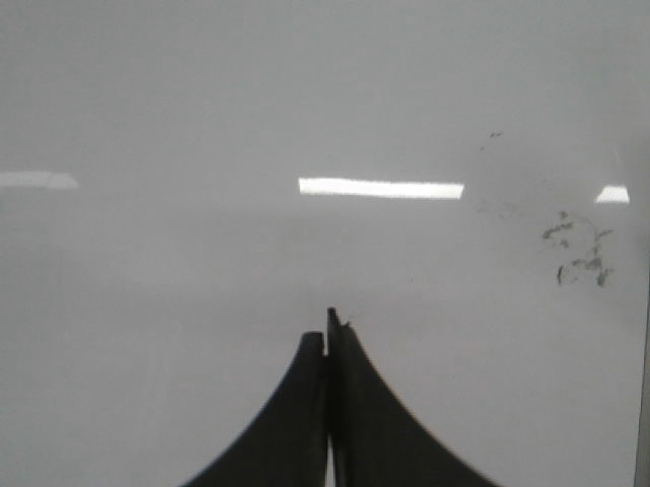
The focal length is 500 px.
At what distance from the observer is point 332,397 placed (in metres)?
0.090

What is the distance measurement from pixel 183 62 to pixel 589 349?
14.92 inches

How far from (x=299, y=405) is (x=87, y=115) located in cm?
37.3

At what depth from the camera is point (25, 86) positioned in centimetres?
38.8

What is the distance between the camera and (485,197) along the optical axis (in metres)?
0.381

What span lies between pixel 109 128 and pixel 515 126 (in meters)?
0.309

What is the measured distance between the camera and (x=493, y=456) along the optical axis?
1.291 feet

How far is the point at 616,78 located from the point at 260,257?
0.299 metres

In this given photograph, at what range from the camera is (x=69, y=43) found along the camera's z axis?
0.385 meters

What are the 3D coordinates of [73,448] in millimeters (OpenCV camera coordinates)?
(-201, 176, 408)

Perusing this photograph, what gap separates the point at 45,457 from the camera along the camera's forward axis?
0.410 meters

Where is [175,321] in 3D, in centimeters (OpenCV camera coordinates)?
(-11.6, 7.1, 39.7)

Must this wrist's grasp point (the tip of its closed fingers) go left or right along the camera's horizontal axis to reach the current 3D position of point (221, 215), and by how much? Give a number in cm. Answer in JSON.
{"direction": "left", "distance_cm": 8.1}

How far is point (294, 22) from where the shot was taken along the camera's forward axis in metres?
0.379

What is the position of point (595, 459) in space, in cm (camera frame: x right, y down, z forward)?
(21.2, 17.6, 39.0)

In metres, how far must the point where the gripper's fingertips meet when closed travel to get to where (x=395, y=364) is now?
0.289

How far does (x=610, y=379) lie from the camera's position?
15.19 inches

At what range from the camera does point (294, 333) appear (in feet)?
1.290

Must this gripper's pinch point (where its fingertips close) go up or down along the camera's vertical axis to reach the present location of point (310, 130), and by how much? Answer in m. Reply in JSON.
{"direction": "up", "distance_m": 0.110}

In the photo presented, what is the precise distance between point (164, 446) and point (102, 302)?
0.413 feet

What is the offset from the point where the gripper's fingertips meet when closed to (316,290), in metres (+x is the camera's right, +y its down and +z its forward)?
(-0.007, 0.014, 0.273)

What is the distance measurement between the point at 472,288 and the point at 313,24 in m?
0.234
